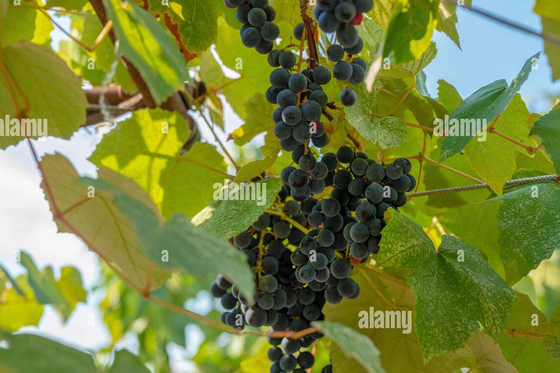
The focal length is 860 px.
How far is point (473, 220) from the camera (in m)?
0.848
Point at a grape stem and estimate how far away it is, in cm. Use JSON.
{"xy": [288, 219], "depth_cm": 75.5}
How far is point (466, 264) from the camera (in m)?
0.685
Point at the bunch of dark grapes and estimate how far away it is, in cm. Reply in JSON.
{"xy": [297, 103], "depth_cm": 68.7}
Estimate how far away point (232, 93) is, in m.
0.959
